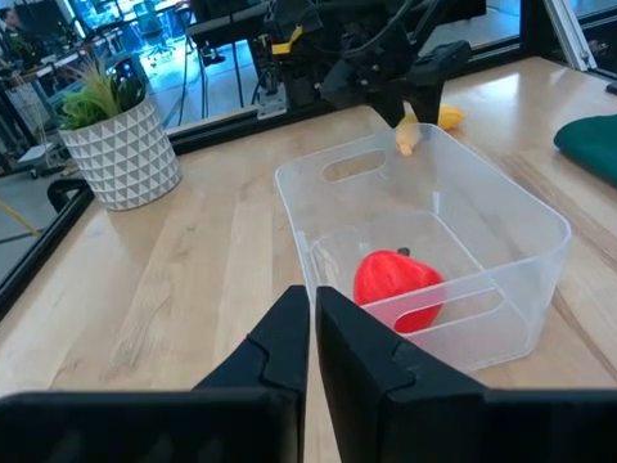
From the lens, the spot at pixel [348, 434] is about 8 cm away.
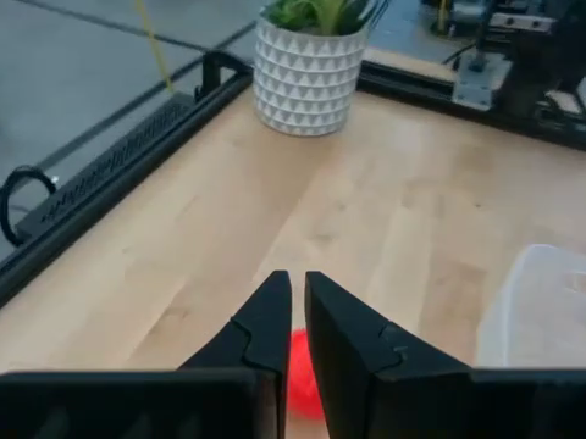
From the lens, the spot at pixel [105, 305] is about 30 cm away.
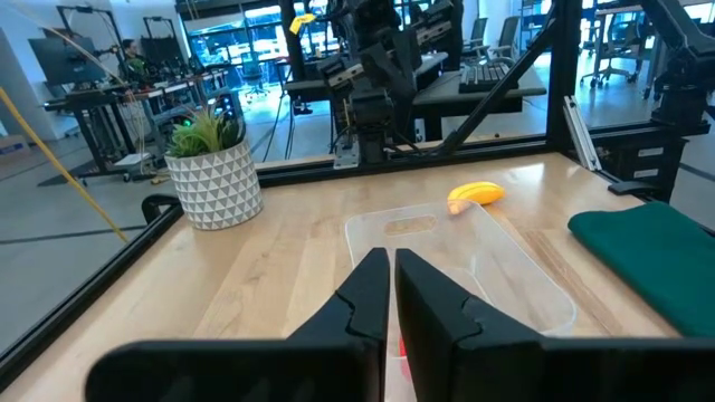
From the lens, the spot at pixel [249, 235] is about 54 cm away.
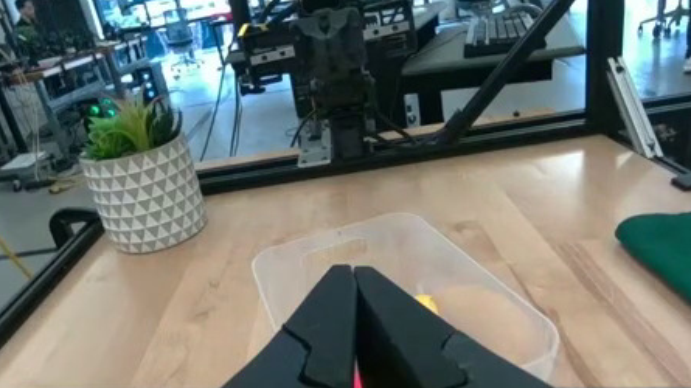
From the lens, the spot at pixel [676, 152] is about 73 cm away.
